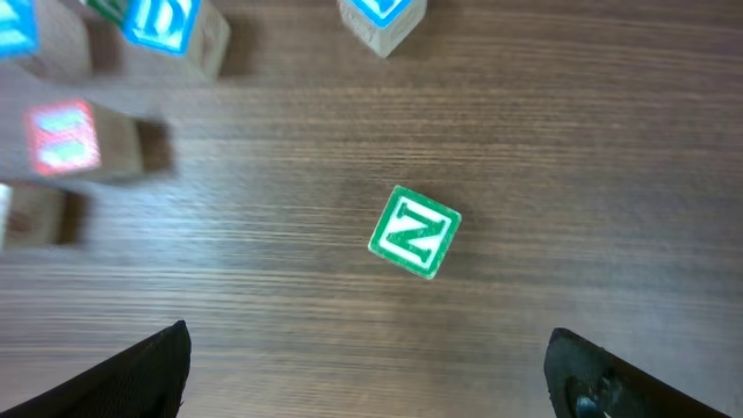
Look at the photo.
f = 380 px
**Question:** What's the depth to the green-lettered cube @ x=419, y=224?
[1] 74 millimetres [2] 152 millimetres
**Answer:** 2

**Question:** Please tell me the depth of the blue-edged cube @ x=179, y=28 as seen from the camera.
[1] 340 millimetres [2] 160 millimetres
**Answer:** 2

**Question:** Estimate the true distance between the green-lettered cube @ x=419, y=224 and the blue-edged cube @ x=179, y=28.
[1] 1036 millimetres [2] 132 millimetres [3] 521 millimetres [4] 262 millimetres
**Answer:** 2

